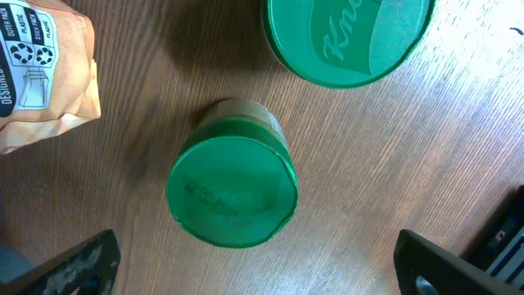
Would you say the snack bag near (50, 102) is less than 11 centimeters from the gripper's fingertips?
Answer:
no
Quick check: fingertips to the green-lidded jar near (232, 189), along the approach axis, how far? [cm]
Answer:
About 3.9 centimeters along the axis.
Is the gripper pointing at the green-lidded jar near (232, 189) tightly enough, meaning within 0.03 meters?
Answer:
yes
